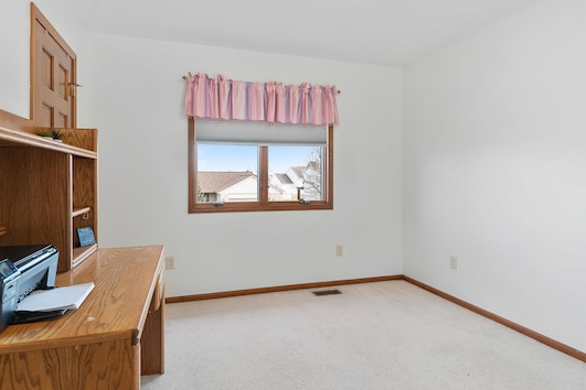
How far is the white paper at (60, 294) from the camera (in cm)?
109.9
